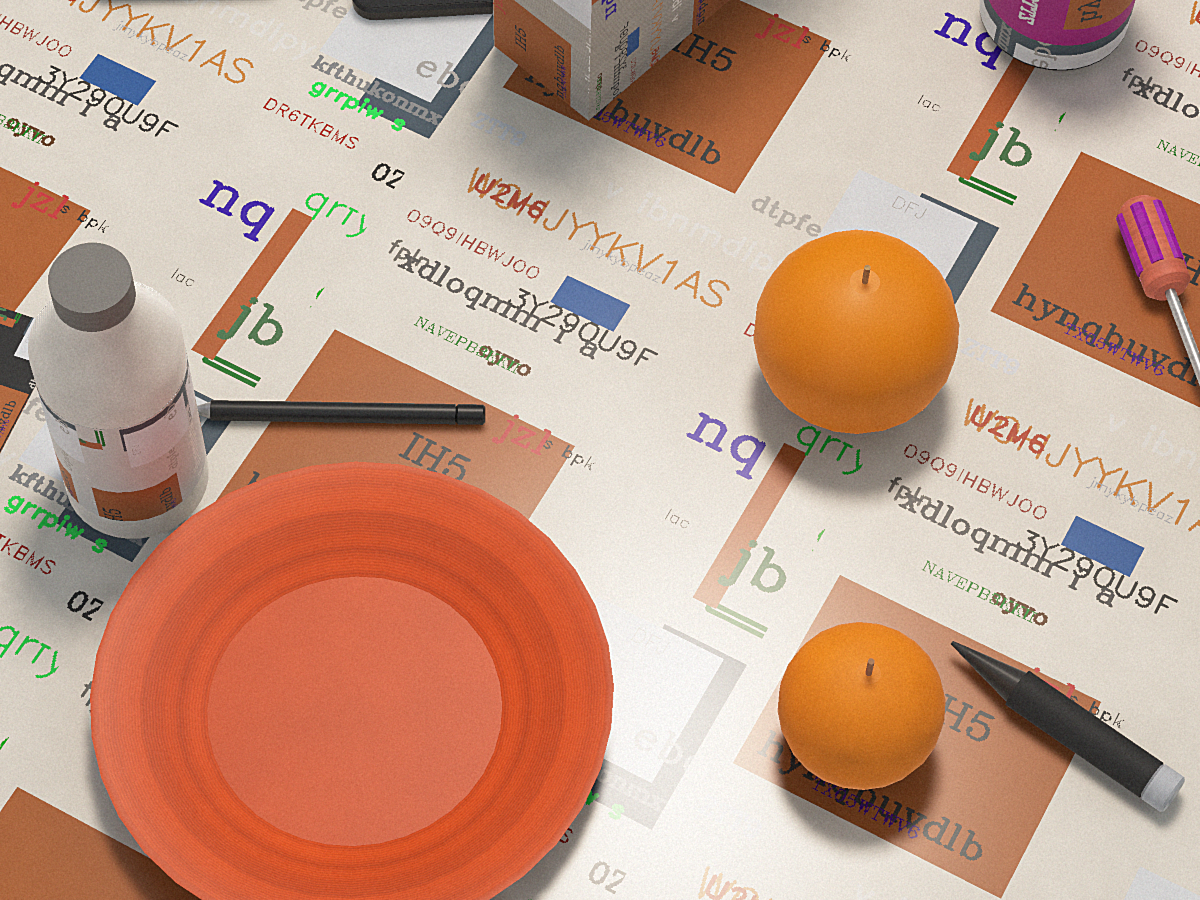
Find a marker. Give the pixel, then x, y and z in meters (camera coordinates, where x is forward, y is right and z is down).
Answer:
[1079, 730], at (1.156, 0.182, 0.107)

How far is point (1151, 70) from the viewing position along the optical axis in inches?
52.26

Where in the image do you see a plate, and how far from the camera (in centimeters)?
(352, 691), 117.1 centimeters

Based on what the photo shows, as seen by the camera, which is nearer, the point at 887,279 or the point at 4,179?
the point at 887,279

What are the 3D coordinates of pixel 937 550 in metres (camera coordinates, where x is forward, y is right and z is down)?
(1.210, 0.134, 0.040)

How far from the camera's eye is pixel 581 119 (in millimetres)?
1309

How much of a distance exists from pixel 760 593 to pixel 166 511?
236 mm

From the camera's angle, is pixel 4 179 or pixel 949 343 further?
pixel 4 179

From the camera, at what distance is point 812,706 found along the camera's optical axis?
1.122 metres

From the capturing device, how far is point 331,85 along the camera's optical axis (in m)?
1.316

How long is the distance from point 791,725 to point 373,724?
162 millimetres

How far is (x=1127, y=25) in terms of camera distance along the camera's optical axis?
1.325 m

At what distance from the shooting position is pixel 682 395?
124.3 cm

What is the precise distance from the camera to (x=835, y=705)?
1117 millimetres

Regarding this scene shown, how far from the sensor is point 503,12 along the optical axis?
4.261 ft

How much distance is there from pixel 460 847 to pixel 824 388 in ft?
0.747

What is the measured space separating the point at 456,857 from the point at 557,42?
358 millimetres

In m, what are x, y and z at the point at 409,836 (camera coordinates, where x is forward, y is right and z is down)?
(1.142, -0.072, 0.145)
